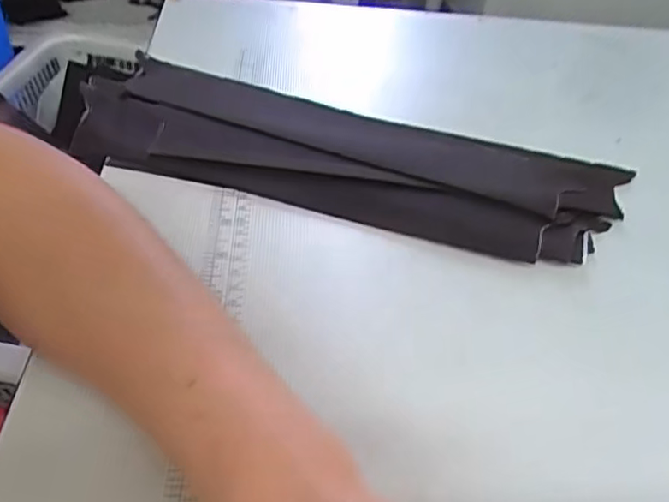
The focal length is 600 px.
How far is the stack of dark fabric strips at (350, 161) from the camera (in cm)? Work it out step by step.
Opposite edges: (82, 97), (621, 218)
Actual size: about 35.0 cm
Size in the image = sqrt((621 - 82)^2 + (218 - 97)^2) = 552 px
Distance = focal length * actual size / size in the image = 600 * 35.0 / 552 = 38.0 cm
